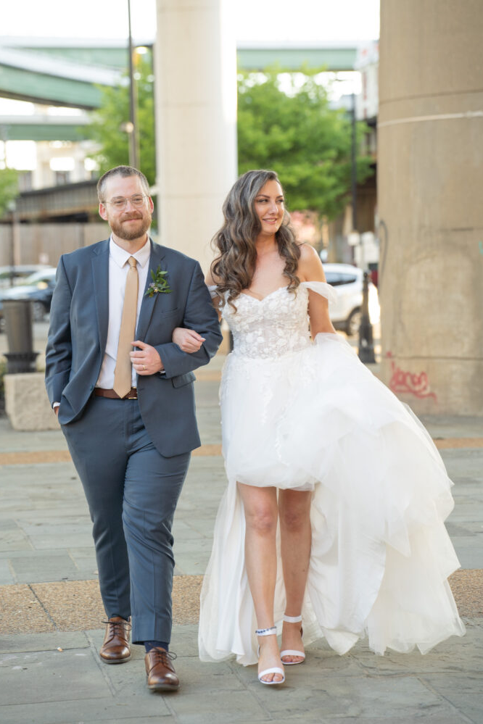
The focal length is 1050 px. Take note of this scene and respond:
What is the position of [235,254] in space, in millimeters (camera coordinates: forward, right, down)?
(4439, -26, -455)

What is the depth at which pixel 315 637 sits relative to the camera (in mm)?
4685

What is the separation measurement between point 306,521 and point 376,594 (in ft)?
1.44

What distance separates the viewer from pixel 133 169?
14.3ft

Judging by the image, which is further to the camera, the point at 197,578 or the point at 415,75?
the point at 415,75

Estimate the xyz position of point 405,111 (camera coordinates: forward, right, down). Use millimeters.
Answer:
(11920, 1848, -2835)

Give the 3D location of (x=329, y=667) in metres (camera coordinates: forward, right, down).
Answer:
(4.42, 0.37, 1.28)

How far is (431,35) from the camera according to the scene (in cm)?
1159

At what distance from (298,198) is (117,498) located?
4514cm

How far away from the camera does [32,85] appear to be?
46.8 metres

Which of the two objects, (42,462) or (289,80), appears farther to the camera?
(289,80)

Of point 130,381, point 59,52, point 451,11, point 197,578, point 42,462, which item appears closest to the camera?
point 130,381

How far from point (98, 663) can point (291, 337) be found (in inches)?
63.4

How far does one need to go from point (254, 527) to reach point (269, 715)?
2.60 ft

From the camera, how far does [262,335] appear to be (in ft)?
14.7

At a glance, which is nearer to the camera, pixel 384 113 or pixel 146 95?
pixel 384 113

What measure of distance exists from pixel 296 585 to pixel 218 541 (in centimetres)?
38

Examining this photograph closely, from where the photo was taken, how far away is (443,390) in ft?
38.8

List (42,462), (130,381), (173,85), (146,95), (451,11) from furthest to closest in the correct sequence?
(146,95) → (173,85) → (451,11) → (42,462) → (130,381)

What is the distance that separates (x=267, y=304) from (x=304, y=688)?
61.7 inches

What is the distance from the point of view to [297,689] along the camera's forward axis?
4149mm

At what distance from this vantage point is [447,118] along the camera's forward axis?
1164cm

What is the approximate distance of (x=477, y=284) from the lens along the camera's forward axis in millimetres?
11548
